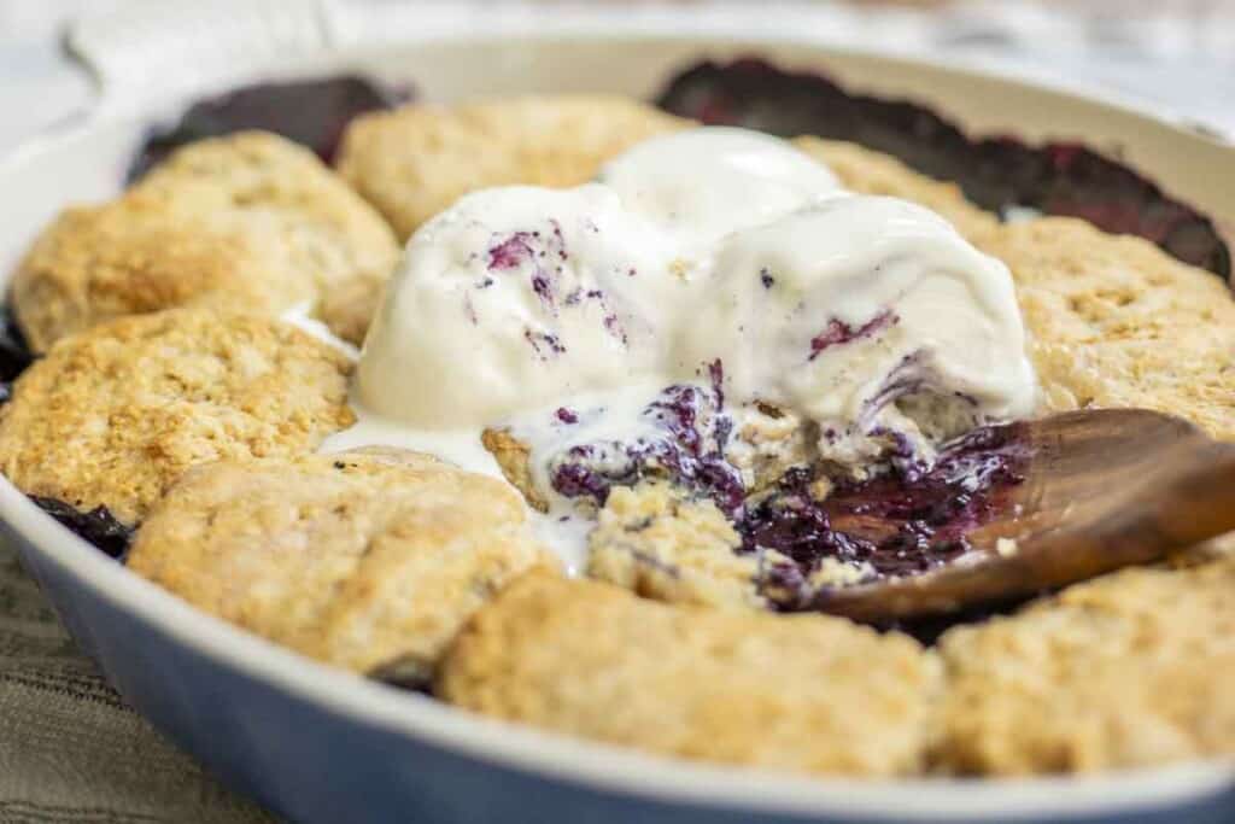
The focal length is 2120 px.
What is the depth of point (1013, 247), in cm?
41.3
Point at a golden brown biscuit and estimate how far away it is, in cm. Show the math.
Location: (697, 678)
Opposite edges: (452, 646), (926, 712)
Size in pixels = sqrt((926 - 452)^2 + (712 - 646)^2) = 479 px
Real size ≈ 6.7 cm
Depth = focal length * real size / size in pixels = 2120 * 6.7 / 479 = 29.7 cm
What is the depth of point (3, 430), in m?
0.377
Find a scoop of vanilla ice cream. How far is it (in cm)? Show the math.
Location: (866, 327)
Opposite edges: (708, 291), (1029, 364)
Size in pixels = sqrt((1029 - 708)^2 + (364 - 291)^2) = 329 px
Real size ≈ 5.7 cm
Depth = focal length * real size / size in pixels = 2120 * 5.7 / 329 = 36.7 cm
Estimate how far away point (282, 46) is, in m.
0.527
